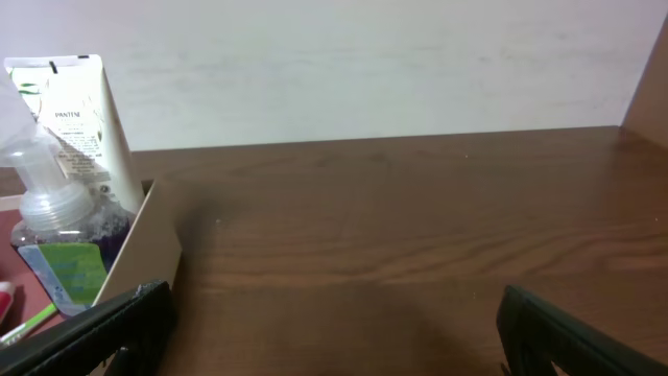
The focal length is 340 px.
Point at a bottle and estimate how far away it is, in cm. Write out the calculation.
Pixel: (70, 233)
Edges: (22, 256), (84, 186)
Span in the image = sqrt((84 - 22)^2 + (256 - 186)^2) = 94 px
Real span ≈ 6.6 cm
Distance = focal length * real span / span in the image = 340 * 6.6 / 94 = 23.9 cm
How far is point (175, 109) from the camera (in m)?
0.585
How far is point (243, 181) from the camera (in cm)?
50.6
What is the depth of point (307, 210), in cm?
43.4
